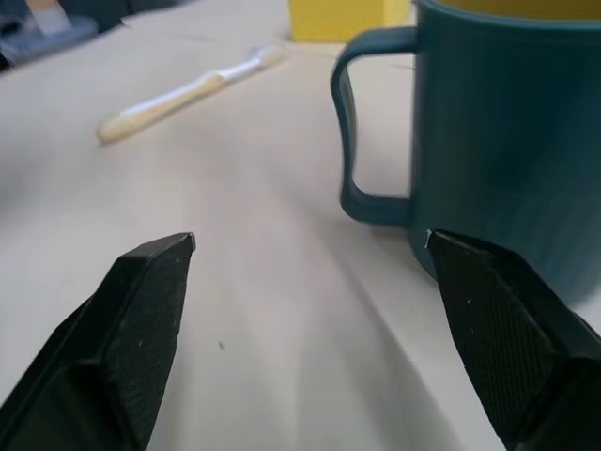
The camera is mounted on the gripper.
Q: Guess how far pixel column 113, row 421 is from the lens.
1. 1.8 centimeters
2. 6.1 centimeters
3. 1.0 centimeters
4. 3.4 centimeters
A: 2. 6.1 centimeters
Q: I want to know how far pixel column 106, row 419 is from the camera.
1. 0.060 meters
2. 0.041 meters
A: 1. 0.060 meters
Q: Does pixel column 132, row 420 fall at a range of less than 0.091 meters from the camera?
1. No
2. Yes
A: 2. Yes
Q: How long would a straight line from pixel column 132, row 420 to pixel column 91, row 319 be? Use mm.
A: 19 millimeters
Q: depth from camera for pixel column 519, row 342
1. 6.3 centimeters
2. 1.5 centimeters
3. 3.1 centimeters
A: 1. 6.3 centimeters
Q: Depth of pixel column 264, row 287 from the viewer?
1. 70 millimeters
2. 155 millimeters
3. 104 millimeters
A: 2. 155 millimeters
